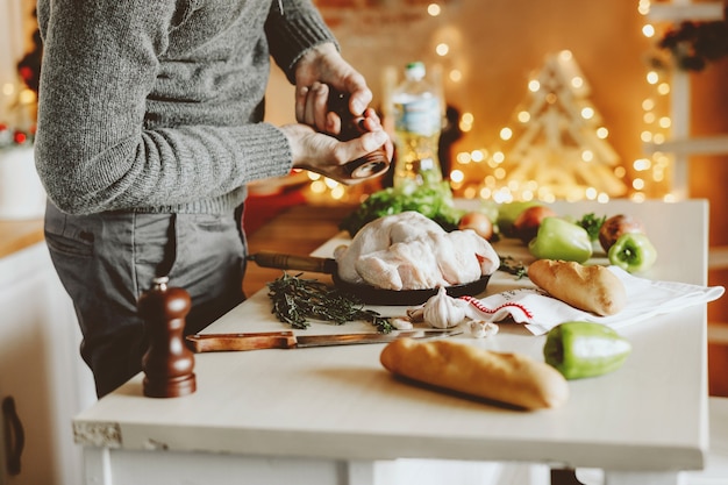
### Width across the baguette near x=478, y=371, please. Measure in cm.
5.7 cm

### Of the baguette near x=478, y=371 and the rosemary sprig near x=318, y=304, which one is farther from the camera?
the rosemary sprig

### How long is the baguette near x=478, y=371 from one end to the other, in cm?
23.5 cm

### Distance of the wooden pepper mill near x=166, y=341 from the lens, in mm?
1842 mm

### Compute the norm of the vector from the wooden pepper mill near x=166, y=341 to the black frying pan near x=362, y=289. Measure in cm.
46.3 cm

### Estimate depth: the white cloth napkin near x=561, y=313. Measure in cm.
211.1 cm

